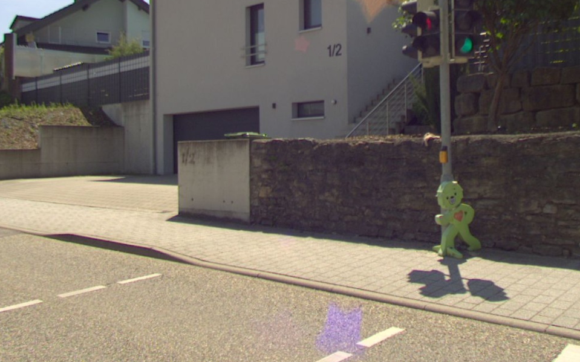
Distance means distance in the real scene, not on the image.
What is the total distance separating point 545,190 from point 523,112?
5529mm

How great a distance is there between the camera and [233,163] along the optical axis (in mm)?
9967

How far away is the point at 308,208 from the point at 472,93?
18.5 ft

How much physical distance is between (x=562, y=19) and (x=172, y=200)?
826 centimetres

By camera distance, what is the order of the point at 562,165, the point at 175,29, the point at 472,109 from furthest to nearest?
the point at 175,29 > the point at 472,109 > the point at 562,165

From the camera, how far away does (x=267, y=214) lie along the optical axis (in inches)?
372

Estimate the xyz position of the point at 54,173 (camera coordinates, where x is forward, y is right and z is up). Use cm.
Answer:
(2175, -848, 28)

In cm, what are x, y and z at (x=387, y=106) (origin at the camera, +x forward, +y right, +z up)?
(1461, 237, 178)

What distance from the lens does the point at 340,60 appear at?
52.9ft

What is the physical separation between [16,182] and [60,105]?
8445mm

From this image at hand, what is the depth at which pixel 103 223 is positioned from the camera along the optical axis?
10.5 meters

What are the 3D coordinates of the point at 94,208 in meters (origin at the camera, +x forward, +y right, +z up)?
(13.20, -4.26, -0.56)

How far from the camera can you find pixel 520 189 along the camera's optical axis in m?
6.91

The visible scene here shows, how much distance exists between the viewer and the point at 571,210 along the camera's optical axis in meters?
6.56

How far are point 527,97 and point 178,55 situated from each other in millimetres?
12891

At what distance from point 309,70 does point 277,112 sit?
1704 millimetres

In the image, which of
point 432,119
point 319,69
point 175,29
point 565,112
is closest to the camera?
point 565,112

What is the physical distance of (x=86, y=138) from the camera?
74.2 feet

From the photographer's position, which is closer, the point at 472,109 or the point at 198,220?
the point at 198,220

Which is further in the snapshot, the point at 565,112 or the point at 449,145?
the point at 565,112

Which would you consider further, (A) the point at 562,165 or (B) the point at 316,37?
(B) the point at 316,37

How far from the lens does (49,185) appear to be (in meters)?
18.3

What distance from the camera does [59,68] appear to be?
31.9 meters
